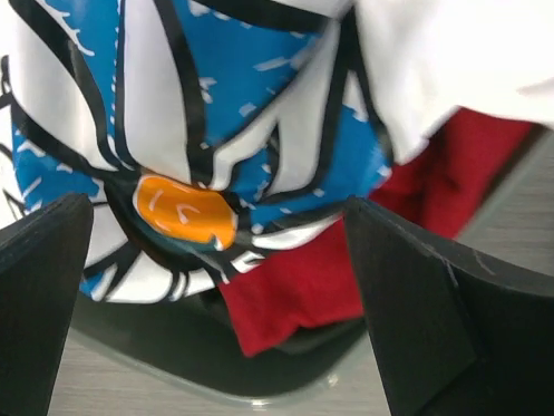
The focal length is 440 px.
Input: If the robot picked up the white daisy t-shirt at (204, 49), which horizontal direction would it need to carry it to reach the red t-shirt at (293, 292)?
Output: right
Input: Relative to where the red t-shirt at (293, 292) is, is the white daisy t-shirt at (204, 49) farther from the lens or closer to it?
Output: closer
